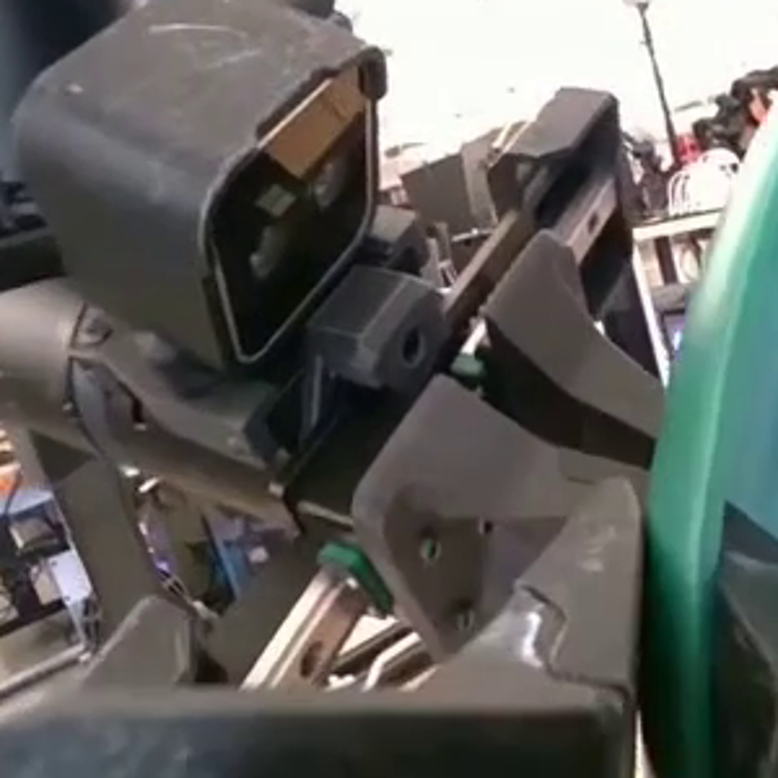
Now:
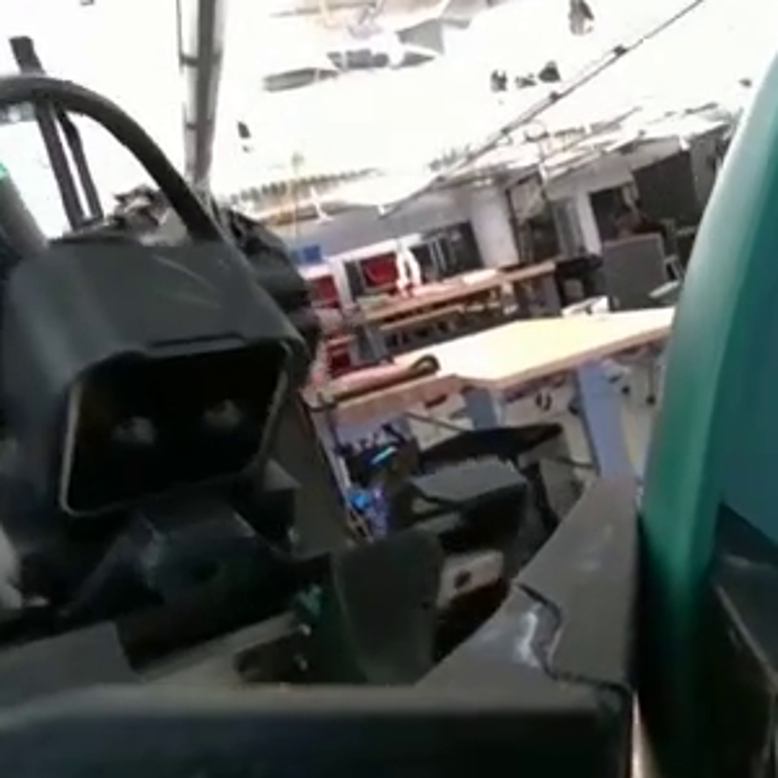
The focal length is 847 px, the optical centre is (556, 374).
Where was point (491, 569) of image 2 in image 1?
hidden
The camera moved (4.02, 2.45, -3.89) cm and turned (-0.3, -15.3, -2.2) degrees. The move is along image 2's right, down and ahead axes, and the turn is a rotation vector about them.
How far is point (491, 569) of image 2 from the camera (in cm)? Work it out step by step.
Match in image 1: hidden, so can't triangulate
Depth ≈ 23.2 cm
